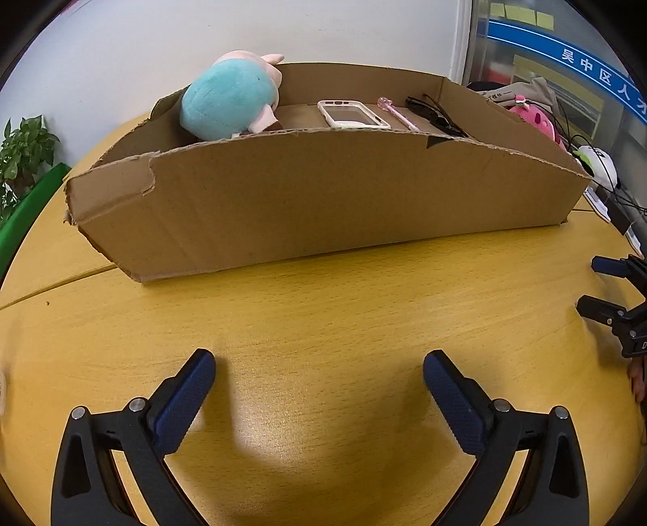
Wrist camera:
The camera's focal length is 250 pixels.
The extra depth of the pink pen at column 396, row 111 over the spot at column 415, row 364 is 18.5 cm.
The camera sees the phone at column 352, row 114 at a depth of 30.1 cm.
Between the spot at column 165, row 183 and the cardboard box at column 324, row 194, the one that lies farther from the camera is the cardboard box at column 324, row 194.
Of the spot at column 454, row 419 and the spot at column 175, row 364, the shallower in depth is the spot at column 454, row 419.
